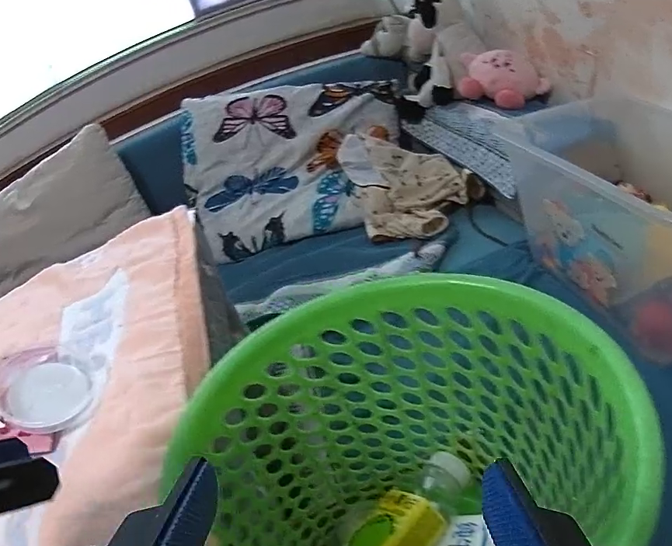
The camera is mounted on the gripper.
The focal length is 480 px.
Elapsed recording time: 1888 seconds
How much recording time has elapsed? The elapsed recording time is 1888 seconds.
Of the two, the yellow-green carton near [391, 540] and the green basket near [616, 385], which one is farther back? The yellow-green carton.
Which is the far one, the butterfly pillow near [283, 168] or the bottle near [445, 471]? The butterfly pillow.
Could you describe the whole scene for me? A green plastic basket with holes in its sides stands in the foreground, holding a bottle and some other items. Behind it is a blue cushioned seating area with a butterfly-patterned cushion, clothing and stuffed toys. A clear plastic bin is on the right, and a peach-coloured cloth with a round clear container on it is on the left.
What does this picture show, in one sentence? It shows a green basket with a bottle inside, in front of a blue cushioned seat scattered with a cushion, clothes and soft toys.
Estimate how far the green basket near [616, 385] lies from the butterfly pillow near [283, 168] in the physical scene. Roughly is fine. Around 108 centimeters.
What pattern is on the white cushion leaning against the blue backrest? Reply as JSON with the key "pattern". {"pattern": "butterflies"}
